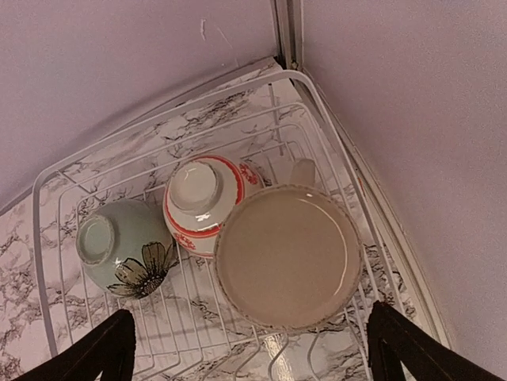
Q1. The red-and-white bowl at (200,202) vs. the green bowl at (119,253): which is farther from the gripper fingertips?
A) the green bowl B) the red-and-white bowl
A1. A

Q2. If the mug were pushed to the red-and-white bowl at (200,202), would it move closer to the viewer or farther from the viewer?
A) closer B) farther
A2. B

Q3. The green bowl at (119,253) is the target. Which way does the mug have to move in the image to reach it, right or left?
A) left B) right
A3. A

